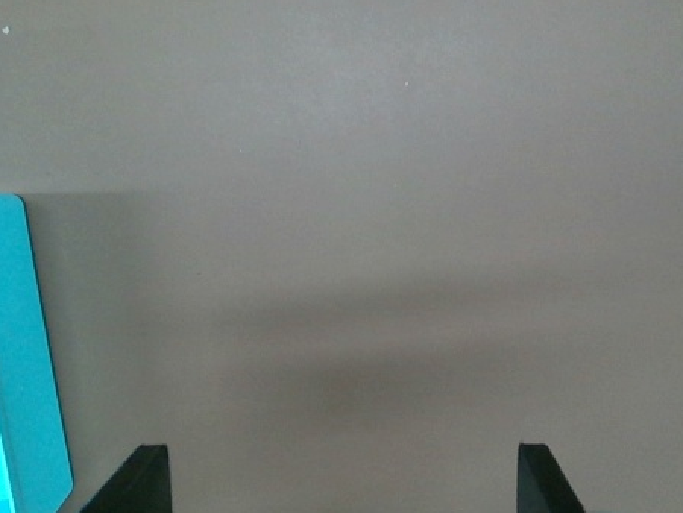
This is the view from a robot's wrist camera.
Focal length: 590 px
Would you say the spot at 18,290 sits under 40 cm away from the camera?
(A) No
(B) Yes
A
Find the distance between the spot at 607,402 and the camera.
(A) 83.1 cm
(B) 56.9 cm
B
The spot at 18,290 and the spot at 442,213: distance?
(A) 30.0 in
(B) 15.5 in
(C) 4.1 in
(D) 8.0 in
B
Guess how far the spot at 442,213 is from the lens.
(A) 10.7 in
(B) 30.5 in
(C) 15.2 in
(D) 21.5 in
D
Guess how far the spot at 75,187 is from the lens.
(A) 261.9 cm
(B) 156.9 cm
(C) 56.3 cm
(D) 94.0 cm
C
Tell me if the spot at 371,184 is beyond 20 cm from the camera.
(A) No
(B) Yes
B
